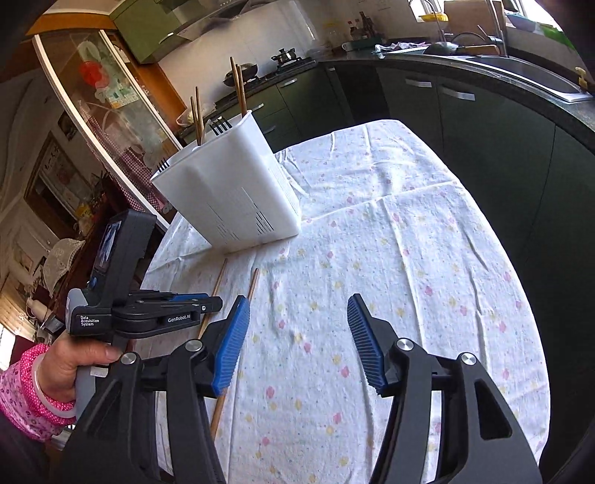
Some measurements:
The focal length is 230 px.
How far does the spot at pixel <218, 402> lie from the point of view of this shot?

~185 mm

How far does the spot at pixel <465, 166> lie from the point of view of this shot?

~519 mm

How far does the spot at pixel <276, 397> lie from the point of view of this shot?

~171 mm

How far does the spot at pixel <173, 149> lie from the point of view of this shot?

~1464 mm

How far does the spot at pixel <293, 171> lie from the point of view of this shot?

~402 mm

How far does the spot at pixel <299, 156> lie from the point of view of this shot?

~438 mm

